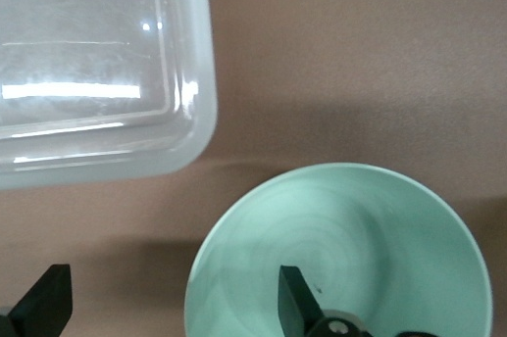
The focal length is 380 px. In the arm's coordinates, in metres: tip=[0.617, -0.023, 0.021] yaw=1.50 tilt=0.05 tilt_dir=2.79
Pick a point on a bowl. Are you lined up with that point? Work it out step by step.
Bowl: pixel (371, 241)
Spot straight below the gripper: (177, 269)
Gap right in the image ≈ 0.096 m
Gap up in the image ≈ 0.013 m
Image right, in the arm's axes = (cos(yaw), sin(yaw)) = (cos(1.50), sin(1.50)) = (0.071, 0.997)
Image up, in the arm's axes = (-sin(yaw), cos(yaw)) = (-0.997, 0.071)
Move = gap right * image right + gap up * image up = 0.096 * (0.071, 0.997) + 0.013 * (-0.997, 0.071) = (-0.006, 0.097) m
Target = tip + move = (0.617, -0.023) + (-0.006, 0.097) = (0.611, 0.074) m
Distance to move = sqrt((-0.006)^2 + 0.097^2) = 0.097 m
Lined up (within 0.02 m)? 0.097 >= 0.02, so no
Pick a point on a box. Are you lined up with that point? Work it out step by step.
Box: pixel (192, 119)
Spot straight below the gripper: (177, 269)
Gap right in the image ≈ 0.010 m
Gap up in the image ≈ 0.072 m
Image right, in the arm's axes = (cos(yaw), sin(yaw)) = (cos(1.50), sin(1.50)) = (0.071, 0.997)
Image up, in the arm's axes = (-sin(yaw), cos(yaw)) = (-0.997, 0.071)
Move = gap right * image right + gap up * image up = 0.010 * (0.071, 0.997) + 0.072 * (-0.997, 0.071) = (-0.071, 0.015) m
Target = tip + move = (0.617, -0.023) + (-0.071, 0.015) = (0.546, -0.008) m
Distance to move = sqrt((-0.071)^2 + 0.015^2) = 0.073 m
Lined up (within 0.02 m)? 0.073 >= 0.02, so no
